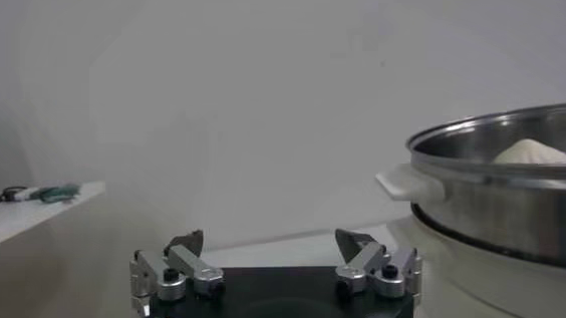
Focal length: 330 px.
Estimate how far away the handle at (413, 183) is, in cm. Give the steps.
Physical size ≈ 5.9 cm
Opposite edges: (378, 183), (442, 183)
Size in pixels = 442 − 378 = 64 px
Distance from the camera = focal length × physical size / size in pixels = 330 × 5.9 / 64 = 30.4 cm
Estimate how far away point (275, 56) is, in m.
0.656
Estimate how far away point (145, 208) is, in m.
0.738
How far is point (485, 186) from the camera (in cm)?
24.9
